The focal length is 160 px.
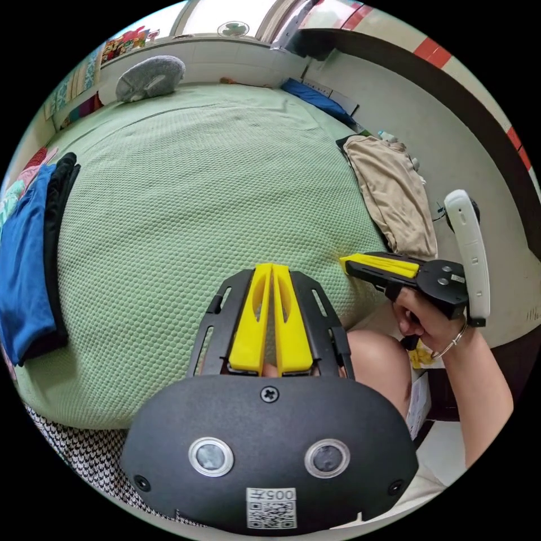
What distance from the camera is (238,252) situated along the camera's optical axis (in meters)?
0.198

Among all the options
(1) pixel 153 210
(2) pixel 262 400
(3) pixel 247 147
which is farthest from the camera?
(3) pixel 247 147

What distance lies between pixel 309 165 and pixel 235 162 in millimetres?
163

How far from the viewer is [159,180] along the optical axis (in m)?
0.198

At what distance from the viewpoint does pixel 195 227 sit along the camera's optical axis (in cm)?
19.5

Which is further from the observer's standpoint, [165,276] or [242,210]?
[242,210]

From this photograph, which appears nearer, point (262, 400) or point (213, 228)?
point (262, 400)

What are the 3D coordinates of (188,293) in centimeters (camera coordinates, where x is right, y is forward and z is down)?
(-9.6, 16.6, 2.2)

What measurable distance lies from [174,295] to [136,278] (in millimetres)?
60

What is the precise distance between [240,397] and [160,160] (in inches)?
14.42

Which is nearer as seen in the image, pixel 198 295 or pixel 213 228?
pixel 198 295

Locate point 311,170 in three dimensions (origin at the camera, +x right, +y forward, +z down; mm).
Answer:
(87, 294, -225)

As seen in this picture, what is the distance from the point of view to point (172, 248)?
0.177 meters

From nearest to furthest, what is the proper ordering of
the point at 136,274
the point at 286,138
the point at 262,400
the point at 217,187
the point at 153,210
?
the point at 262,400
the point at 136,274
the point at 153,210
the point at 217,187
the point at 286,138

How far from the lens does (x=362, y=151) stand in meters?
0.296

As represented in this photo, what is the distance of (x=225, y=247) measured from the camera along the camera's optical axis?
0.196 m

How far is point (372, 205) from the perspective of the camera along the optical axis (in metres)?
0.295

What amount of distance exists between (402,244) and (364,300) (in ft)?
0.441

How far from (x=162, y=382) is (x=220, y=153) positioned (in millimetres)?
382

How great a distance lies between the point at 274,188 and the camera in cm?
24.8

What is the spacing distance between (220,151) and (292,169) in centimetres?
15.0

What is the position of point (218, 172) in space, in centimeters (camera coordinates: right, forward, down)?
(-9.2, 23.3, -17.6)

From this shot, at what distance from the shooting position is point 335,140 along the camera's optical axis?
0.429m
